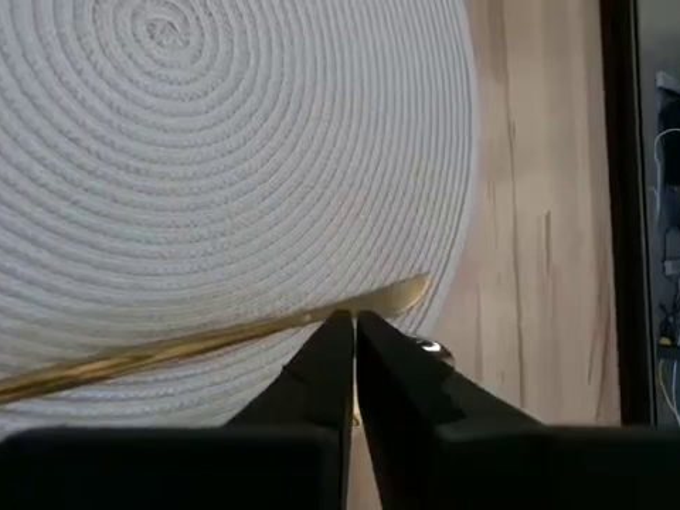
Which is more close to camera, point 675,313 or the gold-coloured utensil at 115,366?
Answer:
gold-coloured utensil at 115,366
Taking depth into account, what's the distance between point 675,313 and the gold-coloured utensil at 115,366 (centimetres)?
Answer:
304.8
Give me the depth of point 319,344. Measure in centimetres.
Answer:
8.2
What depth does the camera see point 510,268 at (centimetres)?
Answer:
30.0
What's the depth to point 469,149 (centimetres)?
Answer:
27.4
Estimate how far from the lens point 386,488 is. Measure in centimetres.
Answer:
8.0
